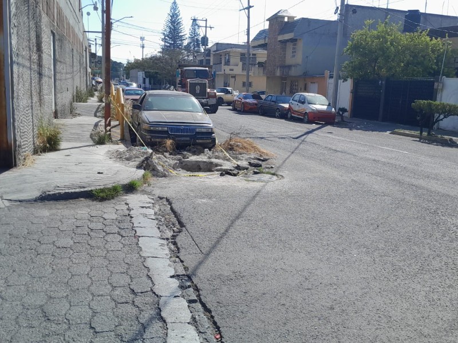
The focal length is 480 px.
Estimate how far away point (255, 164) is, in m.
11.039
